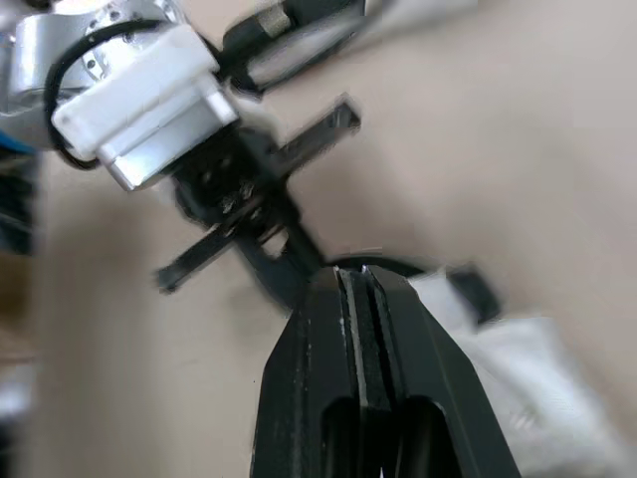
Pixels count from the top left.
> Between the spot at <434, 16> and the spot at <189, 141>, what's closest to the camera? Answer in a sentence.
The spot at <189, 141> sits closer.
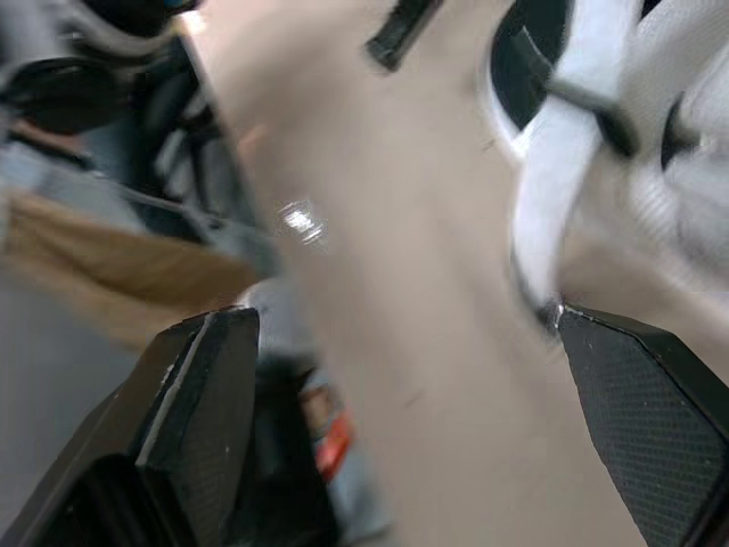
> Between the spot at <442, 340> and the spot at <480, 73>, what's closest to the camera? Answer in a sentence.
The spot at <442, 340> sits closer.
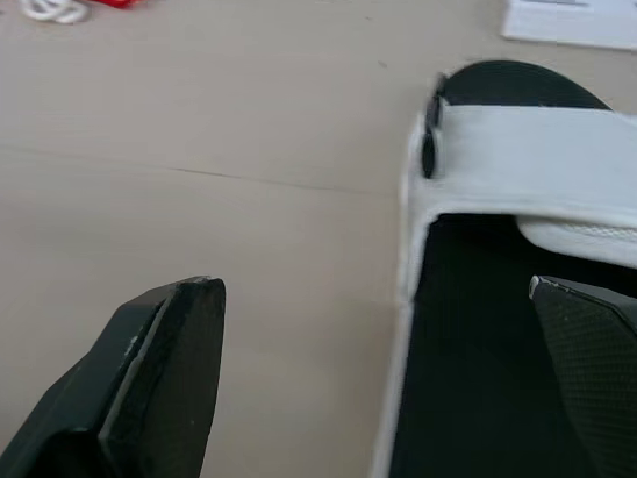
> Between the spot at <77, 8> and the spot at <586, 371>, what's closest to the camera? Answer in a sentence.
The spot at <586, 371> sits closer.
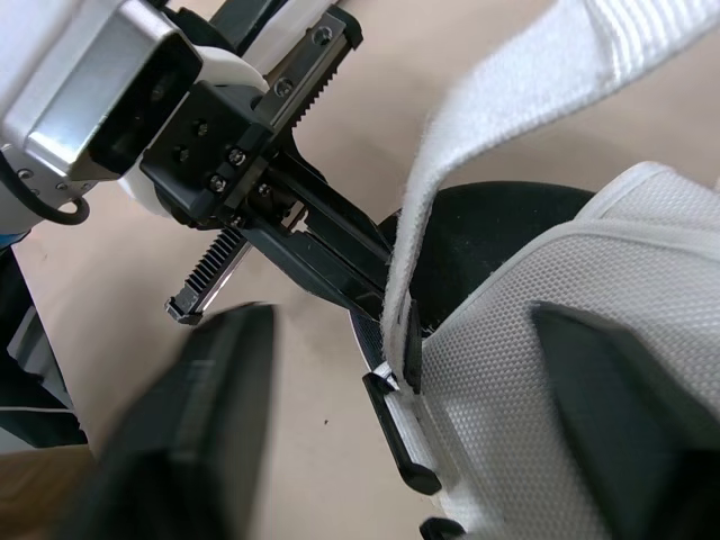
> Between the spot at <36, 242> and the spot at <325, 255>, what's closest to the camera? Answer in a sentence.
The spot at <325, 255> sits closer.
